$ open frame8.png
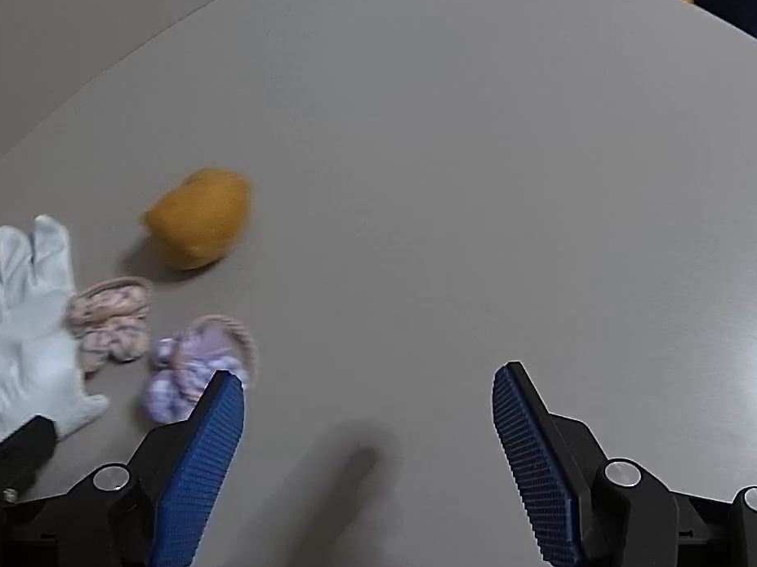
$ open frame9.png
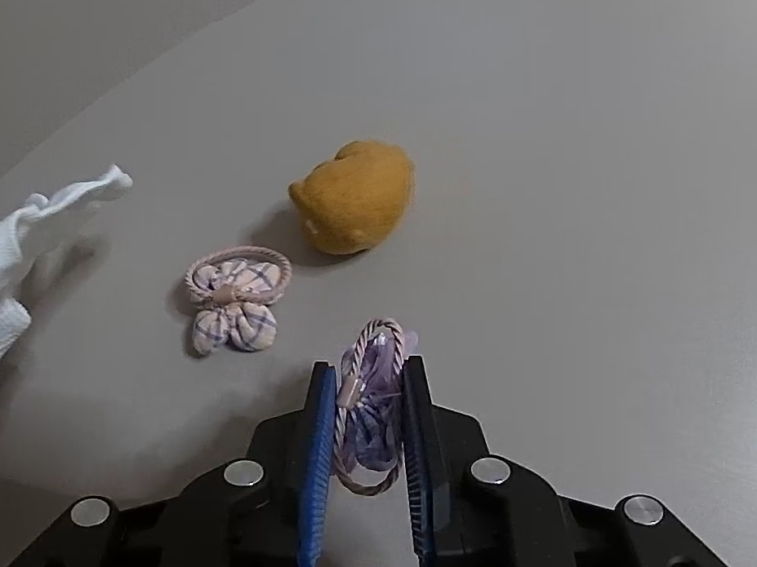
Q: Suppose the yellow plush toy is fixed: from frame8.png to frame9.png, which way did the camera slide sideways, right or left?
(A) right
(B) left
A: B
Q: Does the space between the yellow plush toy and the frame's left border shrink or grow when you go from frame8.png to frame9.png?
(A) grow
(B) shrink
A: A
